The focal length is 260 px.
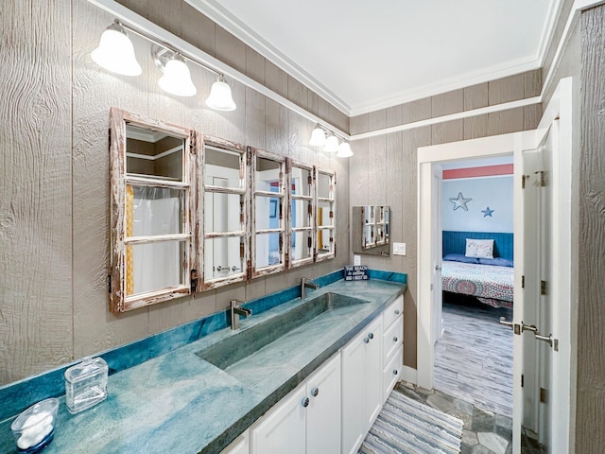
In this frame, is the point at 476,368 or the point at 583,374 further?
the point at 476,368

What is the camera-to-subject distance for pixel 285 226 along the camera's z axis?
1.89 m

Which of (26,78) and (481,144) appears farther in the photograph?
(481,144)

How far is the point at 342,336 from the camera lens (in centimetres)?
141

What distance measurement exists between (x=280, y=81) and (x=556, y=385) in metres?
2.23

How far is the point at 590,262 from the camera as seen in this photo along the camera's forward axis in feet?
3.02

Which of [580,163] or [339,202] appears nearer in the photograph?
[580,163]

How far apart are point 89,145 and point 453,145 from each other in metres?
2.42

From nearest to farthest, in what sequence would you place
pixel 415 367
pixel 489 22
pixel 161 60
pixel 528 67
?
pixel 161 60
pixel 489 22
pixel 528 67
pixel 415 367

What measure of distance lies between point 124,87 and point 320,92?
1602 mm

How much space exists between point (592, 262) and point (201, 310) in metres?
1.64

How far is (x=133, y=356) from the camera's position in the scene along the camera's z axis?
1123mm

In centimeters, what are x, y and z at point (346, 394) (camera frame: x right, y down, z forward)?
(25, 95, 150)

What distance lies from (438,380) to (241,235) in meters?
2.33

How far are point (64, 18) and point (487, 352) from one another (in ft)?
13.9

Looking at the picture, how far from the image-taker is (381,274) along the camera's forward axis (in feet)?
8.52

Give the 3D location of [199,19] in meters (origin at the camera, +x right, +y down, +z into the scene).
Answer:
(-0.54, -1.09, 1.39)

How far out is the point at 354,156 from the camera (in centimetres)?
273

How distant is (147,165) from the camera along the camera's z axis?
119 centimetres

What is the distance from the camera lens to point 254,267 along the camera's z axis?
1658 millimetres

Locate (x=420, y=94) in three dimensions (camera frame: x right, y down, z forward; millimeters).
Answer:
(1040, -1173, 2336)

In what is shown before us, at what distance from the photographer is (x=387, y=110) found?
2531 mm

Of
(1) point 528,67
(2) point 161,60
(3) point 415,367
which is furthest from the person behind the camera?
(3) point 415,367
